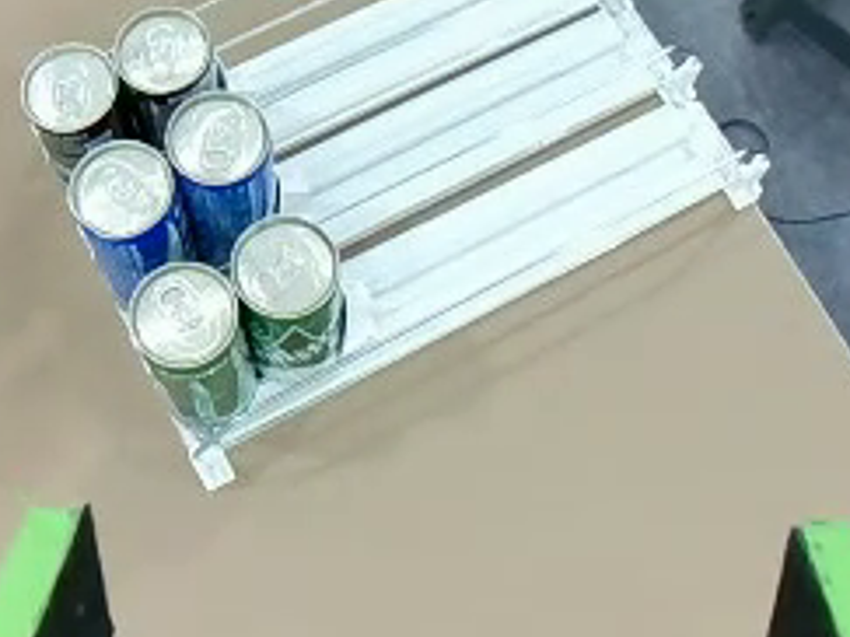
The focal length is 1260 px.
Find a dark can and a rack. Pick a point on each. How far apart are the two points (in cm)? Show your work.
Dark can: at (183, 306), depth ≈ 57.8 cm
Rack: at (484, 127), depth ≈ 77.3 cm
Gap in the image plane ≈ 17.7 cm
Depth gap = 77.3 - 57.8 = 19.5 cm
Distance = sqrt(gap in the image plane^2 + depth gap^2) = sqrt(17.7^2 + 19.5^2) = 26.3 cm
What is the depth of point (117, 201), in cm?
59.8
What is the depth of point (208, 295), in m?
0.581
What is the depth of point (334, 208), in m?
0.747
